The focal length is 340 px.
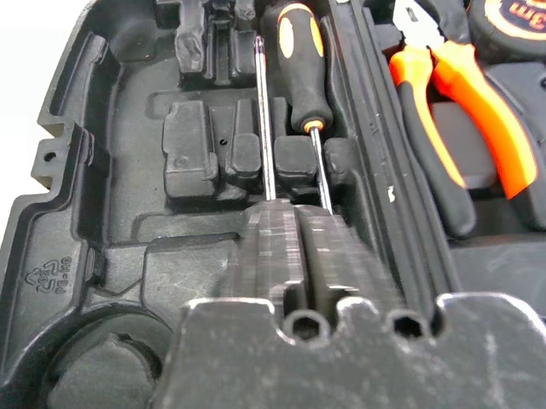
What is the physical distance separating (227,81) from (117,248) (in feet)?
0.331

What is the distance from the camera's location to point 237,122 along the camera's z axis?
15.5 centimetres

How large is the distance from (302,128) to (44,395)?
140 mm

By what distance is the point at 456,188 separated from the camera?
0.447ft

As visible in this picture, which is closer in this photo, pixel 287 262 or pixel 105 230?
pixel 287 262

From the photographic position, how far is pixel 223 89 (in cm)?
18.1

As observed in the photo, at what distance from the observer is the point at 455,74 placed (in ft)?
0.537

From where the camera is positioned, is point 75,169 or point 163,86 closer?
point 75,169

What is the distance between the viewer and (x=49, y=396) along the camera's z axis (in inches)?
4.31

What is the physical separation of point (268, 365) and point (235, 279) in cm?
2.2

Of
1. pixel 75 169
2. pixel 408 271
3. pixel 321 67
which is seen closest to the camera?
pixel 408 271

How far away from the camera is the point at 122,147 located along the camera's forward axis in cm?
16.4

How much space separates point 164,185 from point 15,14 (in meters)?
0.190

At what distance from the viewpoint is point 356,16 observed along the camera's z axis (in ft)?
0.588

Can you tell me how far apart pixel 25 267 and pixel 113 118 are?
85 millimetres

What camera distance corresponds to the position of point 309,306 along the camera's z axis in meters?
0.071

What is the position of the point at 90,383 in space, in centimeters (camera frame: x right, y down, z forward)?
(-5.9, 5.9, 11.0)

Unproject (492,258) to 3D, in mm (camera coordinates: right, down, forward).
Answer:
(81, 21, 125)

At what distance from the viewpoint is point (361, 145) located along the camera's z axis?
14.5 centimetres

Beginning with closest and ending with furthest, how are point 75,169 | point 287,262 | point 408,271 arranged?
point 287,262
point 408,271
point 75,169

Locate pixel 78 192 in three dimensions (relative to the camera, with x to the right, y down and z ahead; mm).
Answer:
(-77, -4, 135)

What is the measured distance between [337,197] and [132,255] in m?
0.086

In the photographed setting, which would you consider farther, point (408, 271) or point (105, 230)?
point (105, 230)
